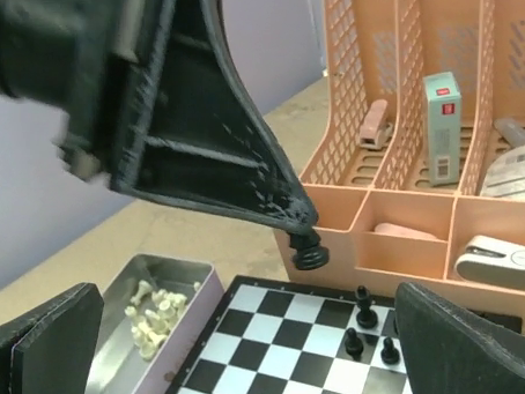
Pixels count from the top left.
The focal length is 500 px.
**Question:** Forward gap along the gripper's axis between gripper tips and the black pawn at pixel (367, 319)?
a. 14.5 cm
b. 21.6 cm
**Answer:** a. 14.5 cm

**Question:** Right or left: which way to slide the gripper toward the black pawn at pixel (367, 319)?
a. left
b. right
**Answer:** b. right

